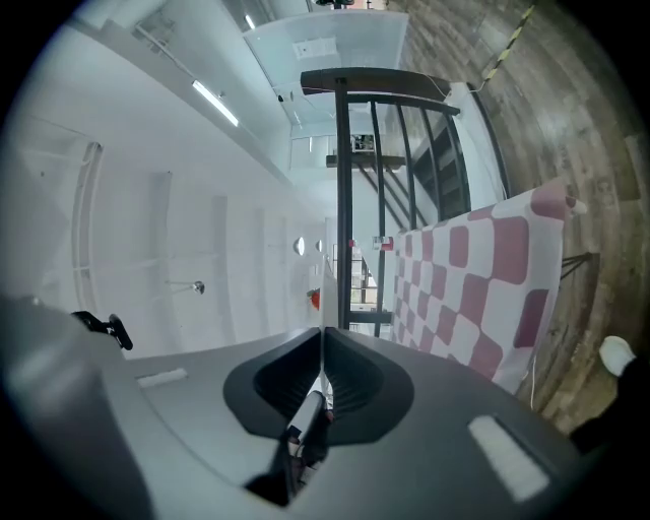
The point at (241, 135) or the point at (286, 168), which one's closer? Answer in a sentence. I'd say the point at (241, 135).
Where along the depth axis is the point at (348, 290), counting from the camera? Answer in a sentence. It's roughly 0.86m from the lens.
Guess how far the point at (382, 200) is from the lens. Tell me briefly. About 0.83m.
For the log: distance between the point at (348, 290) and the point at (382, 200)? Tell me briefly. About 0.55m.
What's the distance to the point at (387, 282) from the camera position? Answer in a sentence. That's 0.87m.
